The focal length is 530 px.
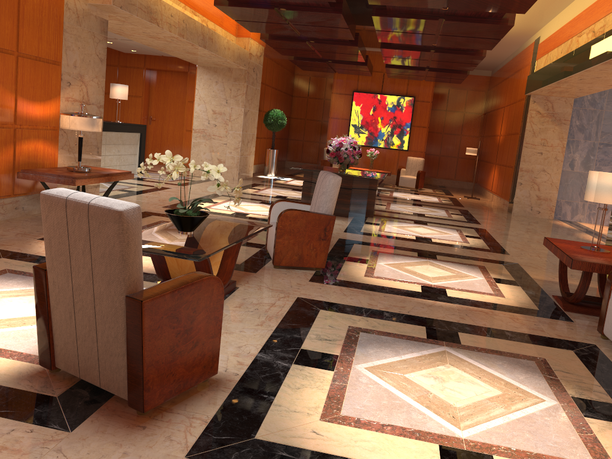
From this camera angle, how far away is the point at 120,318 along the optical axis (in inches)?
90.4

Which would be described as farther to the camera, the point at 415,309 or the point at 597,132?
the point at 597,132

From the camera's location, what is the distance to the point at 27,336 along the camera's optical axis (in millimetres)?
3081

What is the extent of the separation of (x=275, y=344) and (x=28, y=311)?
1629 millimetres

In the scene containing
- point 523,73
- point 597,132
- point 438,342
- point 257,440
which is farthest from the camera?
point 523,73

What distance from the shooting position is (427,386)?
2.98m

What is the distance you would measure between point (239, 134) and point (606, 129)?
27.8 feet

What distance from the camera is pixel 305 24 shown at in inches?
377

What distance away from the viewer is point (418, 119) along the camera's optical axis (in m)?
16.9

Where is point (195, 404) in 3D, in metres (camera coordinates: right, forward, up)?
(-0.53, 2.53, -0.94)

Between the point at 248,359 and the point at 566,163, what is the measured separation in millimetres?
11095

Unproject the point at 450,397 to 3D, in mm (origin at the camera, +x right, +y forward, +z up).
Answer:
(788, 2878, -1029)

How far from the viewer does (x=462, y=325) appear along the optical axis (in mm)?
4092

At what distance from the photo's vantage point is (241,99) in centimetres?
1310

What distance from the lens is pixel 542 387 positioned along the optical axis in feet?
10.3

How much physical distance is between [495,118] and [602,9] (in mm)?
8260

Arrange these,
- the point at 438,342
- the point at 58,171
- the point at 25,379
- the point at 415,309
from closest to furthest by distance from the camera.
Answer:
the point at 25,379, the point at 438,342, the point at 415,309, the point at 58,171

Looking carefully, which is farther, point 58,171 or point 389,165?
point 389,165

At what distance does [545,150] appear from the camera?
471 inches

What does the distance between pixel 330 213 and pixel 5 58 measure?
3888mm

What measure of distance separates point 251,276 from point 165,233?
1125 millimetres

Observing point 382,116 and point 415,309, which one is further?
point 382,116

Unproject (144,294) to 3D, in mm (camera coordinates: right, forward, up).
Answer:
(-693, 2272, -372)
